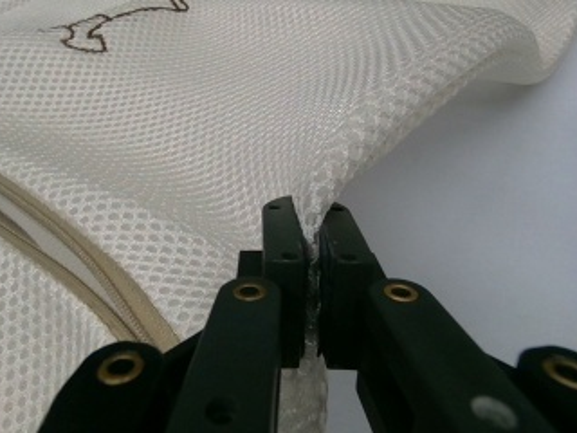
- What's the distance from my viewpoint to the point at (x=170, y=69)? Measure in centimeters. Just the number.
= 21.5
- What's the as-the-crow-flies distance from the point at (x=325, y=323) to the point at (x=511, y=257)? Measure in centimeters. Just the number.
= 12.2
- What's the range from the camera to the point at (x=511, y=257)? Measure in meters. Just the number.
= 0.168
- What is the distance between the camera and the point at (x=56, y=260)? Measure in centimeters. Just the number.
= 13.9
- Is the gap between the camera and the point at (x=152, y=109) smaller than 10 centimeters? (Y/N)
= N
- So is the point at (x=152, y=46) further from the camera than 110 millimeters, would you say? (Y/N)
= Y
